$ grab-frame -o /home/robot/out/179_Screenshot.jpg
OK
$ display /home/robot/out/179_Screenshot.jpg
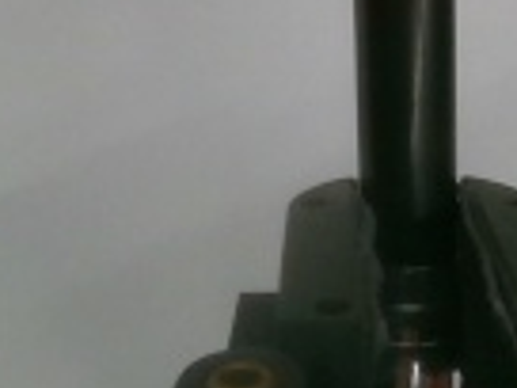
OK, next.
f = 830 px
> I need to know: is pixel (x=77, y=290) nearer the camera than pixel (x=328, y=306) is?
No.
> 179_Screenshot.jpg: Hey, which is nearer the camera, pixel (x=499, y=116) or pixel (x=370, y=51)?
Pixel (x=370, y=51).
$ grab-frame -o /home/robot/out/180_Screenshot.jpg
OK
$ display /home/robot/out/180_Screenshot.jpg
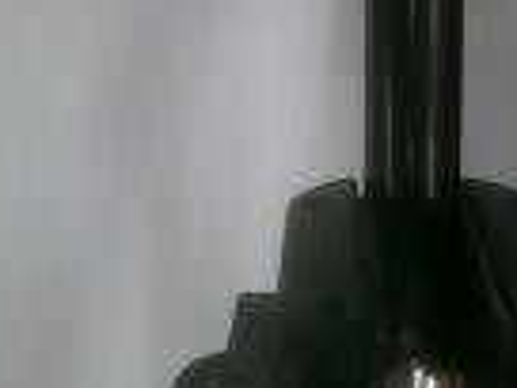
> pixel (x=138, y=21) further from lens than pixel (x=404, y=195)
Yes.
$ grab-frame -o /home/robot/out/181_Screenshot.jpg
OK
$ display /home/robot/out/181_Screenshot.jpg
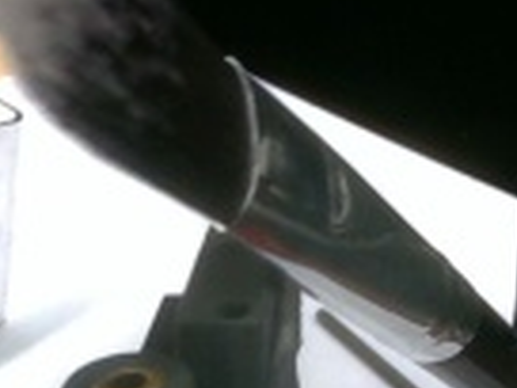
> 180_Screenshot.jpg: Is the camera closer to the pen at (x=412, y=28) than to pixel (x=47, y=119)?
Yes.
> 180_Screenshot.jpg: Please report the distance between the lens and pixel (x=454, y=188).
3.8 in.
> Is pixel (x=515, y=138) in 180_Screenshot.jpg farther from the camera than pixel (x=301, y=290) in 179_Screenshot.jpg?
Yes.
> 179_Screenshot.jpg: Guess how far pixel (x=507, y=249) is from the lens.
3.3 in.
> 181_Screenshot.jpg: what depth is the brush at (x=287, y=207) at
2.8 in.
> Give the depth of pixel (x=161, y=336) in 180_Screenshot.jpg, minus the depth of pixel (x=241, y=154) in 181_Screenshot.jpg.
3.4 in.
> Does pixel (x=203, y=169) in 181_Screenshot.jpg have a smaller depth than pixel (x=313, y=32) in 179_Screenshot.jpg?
Yes.
